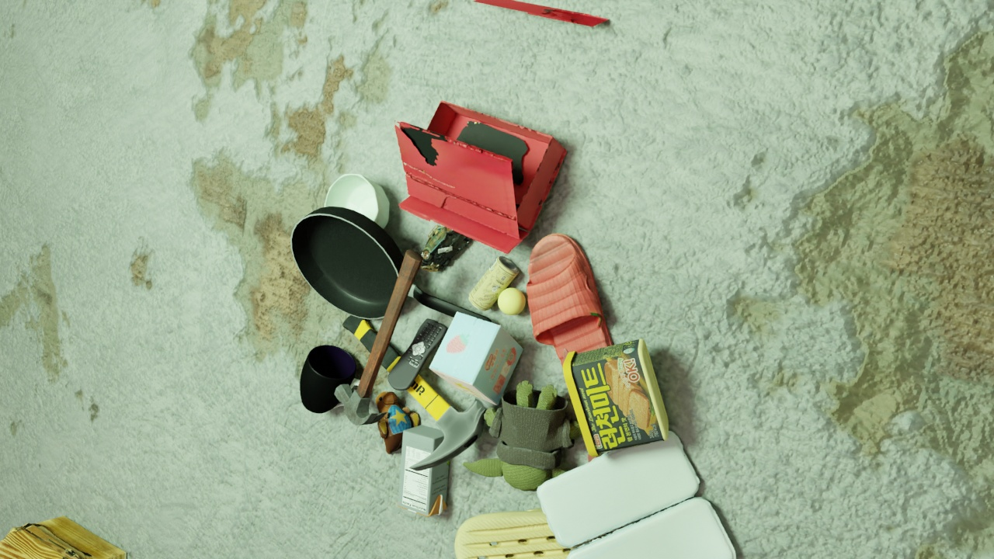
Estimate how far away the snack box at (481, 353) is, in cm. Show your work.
Edges: (442, 339), (512, 374)
True size parallel to the image plane ≈ 11.1 cm
Size in the image = sqrt((512 - 442)^2 + (374 - 339)^2) = 78 px
Focal length ≈ 710 px
Depth = focal length * true size / size in the image = 710 * 11.1 / 78 = 101.0 cm
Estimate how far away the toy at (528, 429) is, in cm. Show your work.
Edges: (552, 385), (511, 486)
True size parallel to the image plane ≈ 15.3 cm
Size in the image = sqrt((552 - 511)^2 + (486 - 385)^2) = 109 px
Depth = focal length * true size / size in the image = 710 * 15.3 / 109 = 99.7 cm
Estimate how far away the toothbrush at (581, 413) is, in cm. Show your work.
Edges: (568, 353), (591, 459)
True size parallel to the image plane ≈ 14.8 cm
Size in the image = sqrt((591 - 568)^2 + (459 - 353)^2) = 108 px
Depth = focal length * true size / size in the image = 710 * 14.8 / 108 = 97.3 cm
